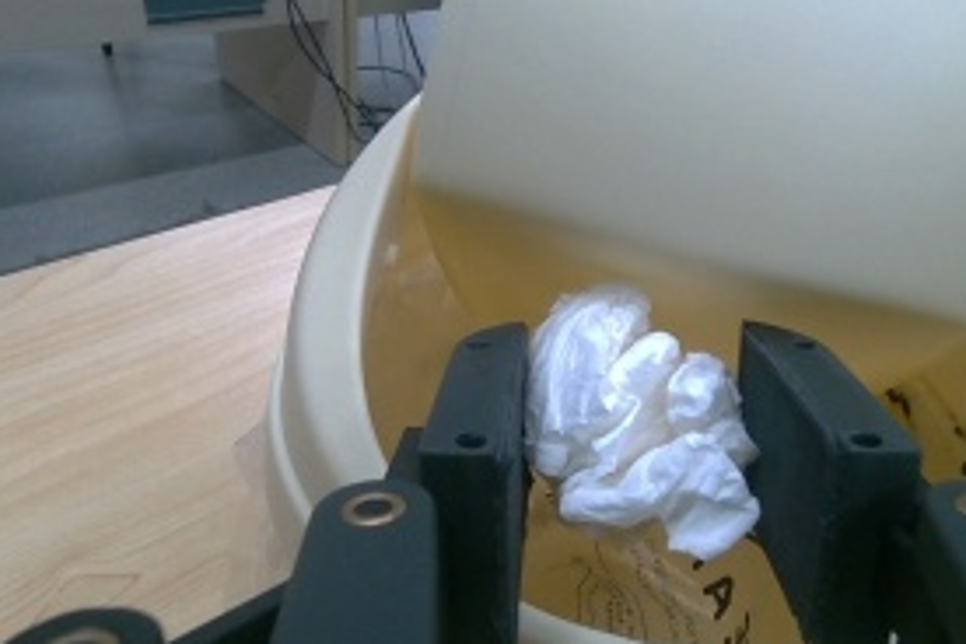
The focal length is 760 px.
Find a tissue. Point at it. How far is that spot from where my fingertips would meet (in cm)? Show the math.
Where the fingertips would meet: pixel (618, 393), depth ≈ 11.4 cm
Tissue: pixel (638, 439), depth ≈ 9.2 cm
Ahead = object depth - fingertip depth = 9.2 - 11.4 = -2.2 cm
Right of the fingertips ≈ 0.1 cm
Down from the fingertips ≈ 0.4 cm
Straight-line distance = √(ahead² + right² + down²) = √((-2.2)² + 0.1² + 0.4²) = 2.2 cm
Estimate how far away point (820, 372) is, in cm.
8.5
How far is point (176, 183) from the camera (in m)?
1.571
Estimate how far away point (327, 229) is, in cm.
11.5
